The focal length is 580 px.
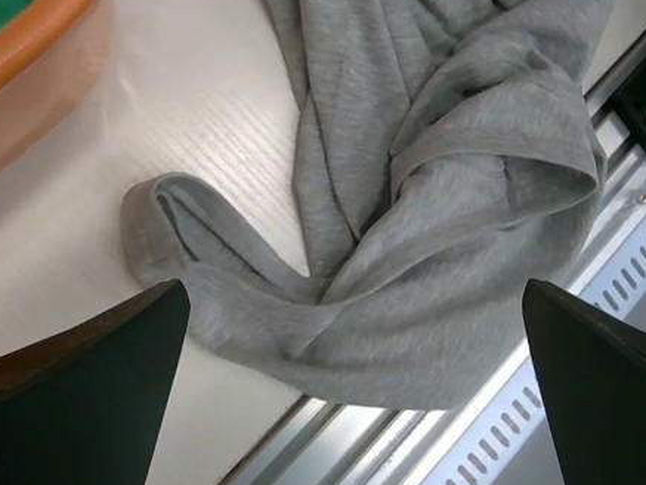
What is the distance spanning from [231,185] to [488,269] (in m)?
0.15

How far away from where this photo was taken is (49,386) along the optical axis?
0.09 m

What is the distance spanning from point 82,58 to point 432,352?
219 millimetres

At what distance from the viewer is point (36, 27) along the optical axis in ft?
0.47

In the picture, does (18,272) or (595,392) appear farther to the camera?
(18,272)

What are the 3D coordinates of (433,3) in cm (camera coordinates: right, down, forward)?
(6.7, -14.4, 34.3)

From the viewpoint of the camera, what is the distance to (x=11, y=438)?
3.14 inches

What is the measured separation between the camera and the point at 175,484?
0.32 m

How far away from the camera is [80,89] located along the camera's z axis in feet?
0.87

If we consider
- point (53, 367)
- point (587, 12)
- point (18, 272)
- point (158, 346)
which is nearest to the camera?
point (53, 367)

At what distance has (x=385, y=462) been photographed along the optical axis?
34.4cm

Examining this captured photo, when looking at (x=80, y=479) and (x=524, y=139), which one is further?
(x=524, y=139)

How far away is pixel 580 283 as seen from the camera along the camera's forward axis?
37.8 cm

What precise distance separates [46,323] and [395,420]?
0.651 feet

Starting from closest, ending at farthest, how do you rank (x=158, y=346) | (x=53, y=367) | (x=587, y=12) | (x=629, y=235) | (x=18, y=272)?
(x=53, y=367), (x=158, y=346), (x=18, y=272), (x=587, y=12), (x=629, y=235)

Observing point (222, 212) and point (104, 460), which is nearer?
point (104, 460)

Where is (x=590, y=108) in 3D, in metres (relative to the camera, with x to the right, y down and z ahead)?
(0.183, -0.091, 0.381)

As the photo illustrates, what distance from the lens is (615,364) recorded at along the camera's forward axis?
94 mm

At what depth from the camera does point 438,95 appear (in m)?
0.33

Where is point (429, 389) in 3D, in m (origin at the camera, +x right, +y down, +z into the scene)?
(0.059, 0.081, 0.317)

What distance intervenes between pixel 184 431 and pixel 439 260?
0.543 ft

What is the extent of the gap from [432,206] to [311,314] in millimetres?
85

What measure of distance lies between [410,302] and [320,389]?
68mm
